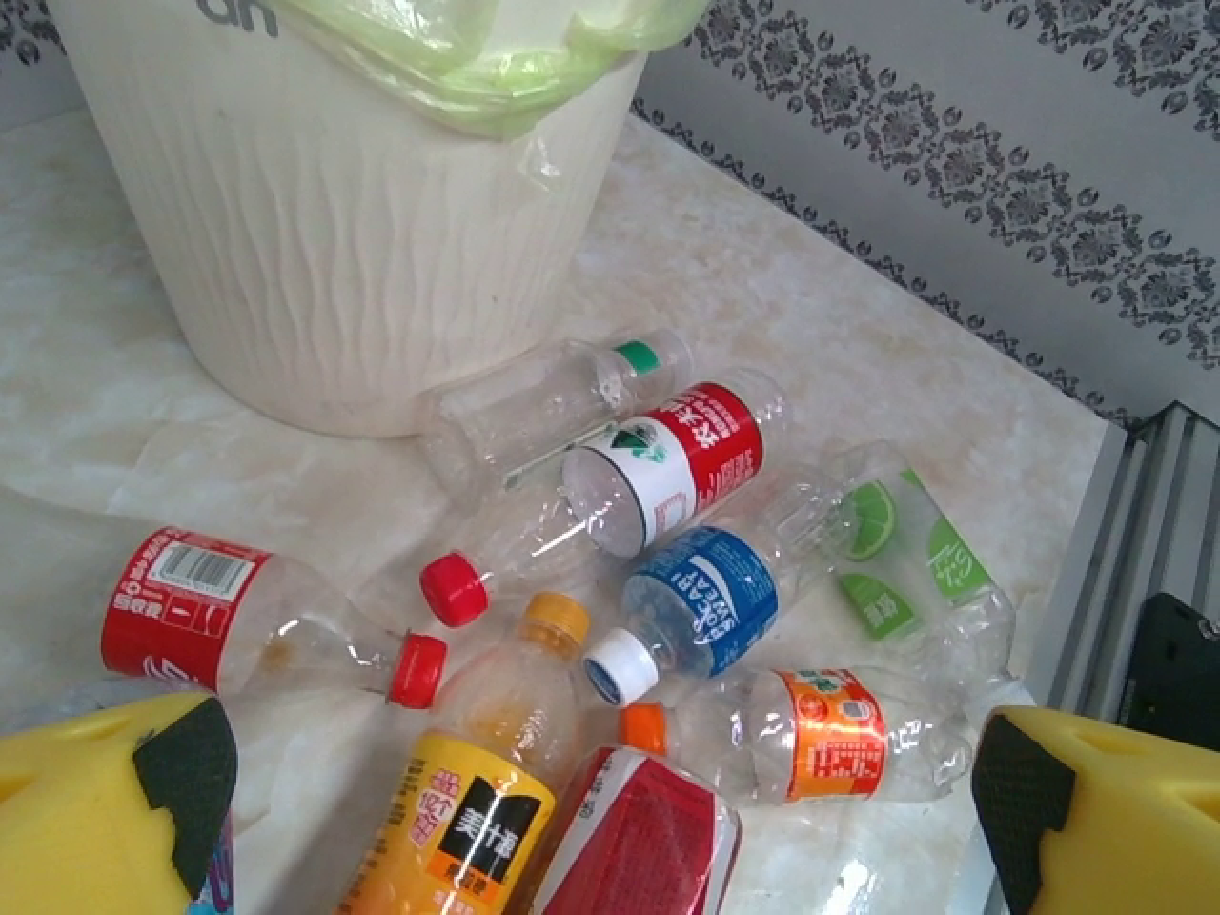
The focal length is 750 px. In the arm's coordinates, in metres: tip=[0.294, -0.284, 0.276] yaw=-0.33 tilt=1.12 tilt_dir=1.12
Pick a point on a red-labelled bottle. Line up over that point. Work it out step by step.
Red-labelled bottle: at (668, 458)
Spot straight below the gripper: below the image
Error right in the image ≈ 0.079 m
Error up in the image ≈ 0.197 m
Image right, in the arm's axes = (cos(yaw), sin(yaw)) = (cos(-0.33), sin(-0.33)) = (0.946, -0.324)
Image up, in the arm's axes = (-sin(yaw), cos(yaw)) = (0.324, 0.946)
Move = error right × image right + error up × image up = 0.079 × (0.946, -0.324) + 0.197 × (0.324, 0.946) = (0.139, 0.161) m
New position = tip + move = (0.294, -0.284) + (0.139, 0.161) = (0.433, -0.123) m
Length of the move = √(0.139² + 0.161²) = 0.213 m
Lined up to begin with (within 0.02 m)? 0.213 ≥ 0.02, so no
